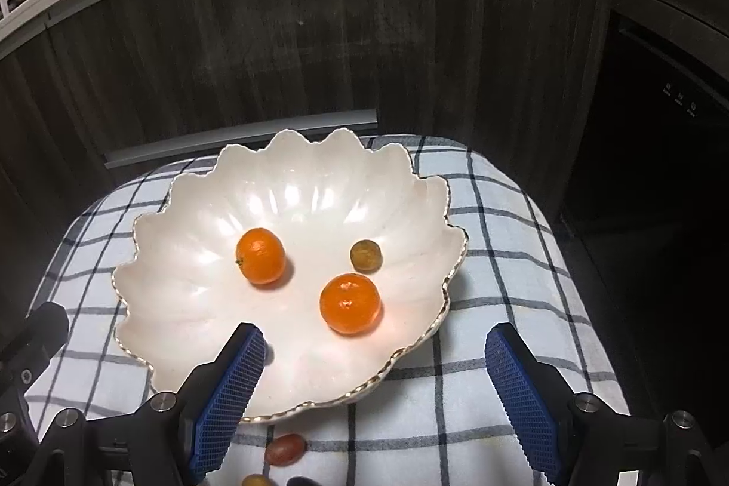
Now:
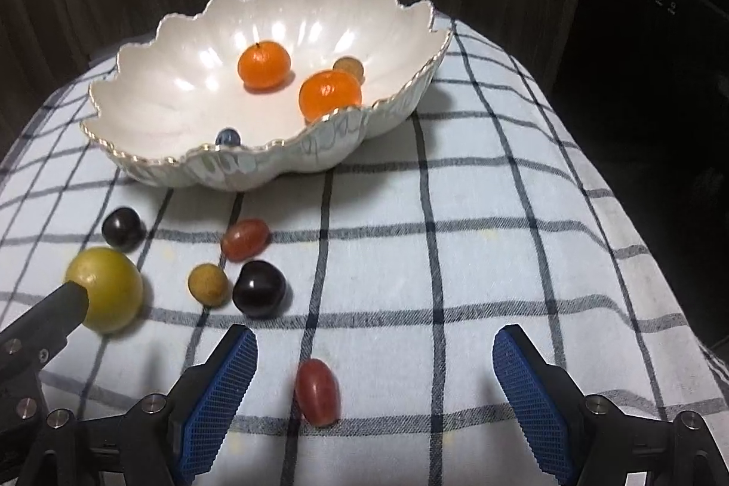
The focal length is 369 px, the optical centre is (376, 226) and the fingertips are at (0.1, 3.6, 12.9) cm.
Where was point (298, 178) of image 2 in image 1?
[324, 409]
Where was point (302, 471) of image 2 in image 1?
out of view
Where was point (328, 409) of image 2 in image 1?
out of view
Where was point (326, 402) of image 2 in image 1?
out of view
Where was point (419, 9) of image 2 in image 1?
[434, 184]
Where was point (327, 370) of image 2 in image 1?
out of view
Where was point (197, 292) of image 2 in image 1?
out of view
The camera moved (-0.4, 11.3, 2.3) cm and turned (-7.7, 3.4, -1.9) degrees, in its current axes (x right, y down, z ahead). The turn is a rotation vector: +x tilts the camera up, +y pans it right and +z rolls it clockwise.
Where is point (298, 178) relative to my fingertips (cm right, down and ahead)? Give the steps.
Same point in image 1: (324, 409)
Lens distortion: too large to triangulate
Estimated depth ≈ 23.9 cm
Right of the camera ≈ -5.2 cm
Down from the camera ≈ -3.2 cm
Offset = (right, down, depth) − fingertips = (-5.2, -3.2, 23.9) − (0.1, 3.6, 12.9) = (-5.3, -6.8, 11.0) cm
Is that point where the fingertips would close? no
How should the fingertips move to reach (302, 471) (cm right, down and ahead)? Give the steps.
Same point in image 1: out of view, so can't triangulate
Estimated depth ≈ 13.2 cm
Right of the camera ≈ -3.2 cm
Down from the camera ≈ 10.6 cm
Offset = (right, down, depth) − fingertips = (-3.2, 10.6, 13.2) − (0.1, 3.6, 12.9) = (-3.3, 7.0, 0.3) cm
Is that point where the fingertips would close? no
